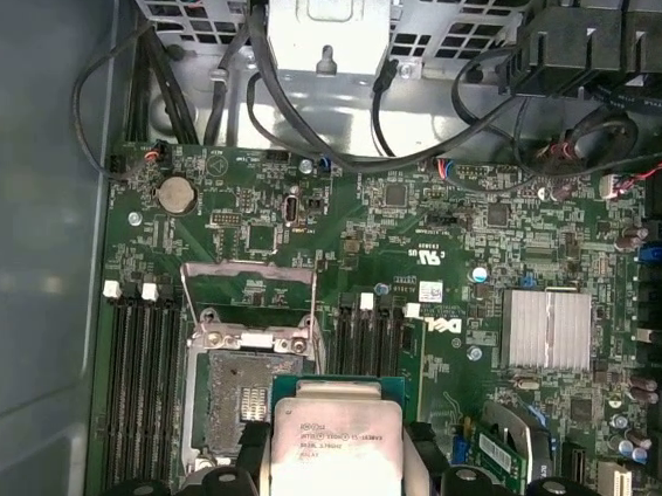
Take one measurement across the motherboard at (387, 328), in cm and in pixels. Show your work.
True size ~ 29.9 cm
Edge pixels: (100, 320), (634, 336)
Size in the image = sqrt((634 - 100)**2 + (336 - 320)**2) = 534 px
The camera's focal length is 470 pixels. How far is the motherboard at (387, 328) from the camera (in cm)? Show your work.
Depth = focal length * true size / size in the image = 470 * 29.9 / 534 = 26.3 cm
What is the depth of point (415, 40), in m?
0.254
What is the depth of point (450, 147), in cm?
25.2
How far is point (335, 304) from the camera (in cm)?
25.9
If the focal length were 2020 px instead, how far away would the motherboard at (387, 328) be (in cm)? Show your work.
Depth = focal length * true size / size in the image = 2020 * 29.9 / 534 = 113.1 cm
